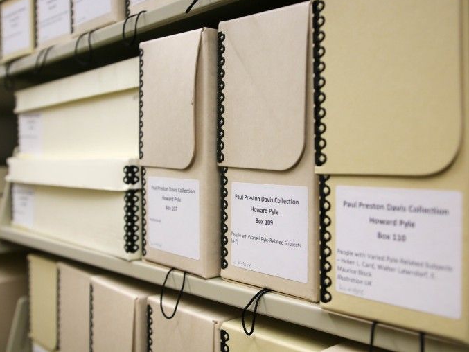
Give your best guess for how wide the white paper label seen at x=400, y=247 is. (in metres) 0.100 metres.
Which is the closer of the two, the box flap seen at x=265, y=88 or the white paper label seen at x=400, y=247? The white paper label.
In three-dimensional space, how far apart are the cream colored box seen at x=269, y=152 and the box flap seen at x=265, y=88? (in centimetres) 5.9 centimetres.
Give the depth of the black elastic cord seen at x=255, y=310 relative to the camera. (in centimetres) 60.2 centimetres.
